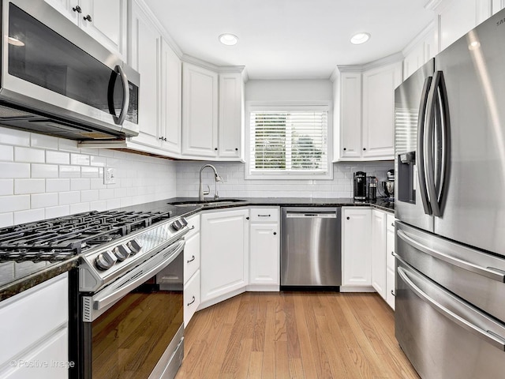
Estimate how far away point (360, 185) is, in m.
3.379
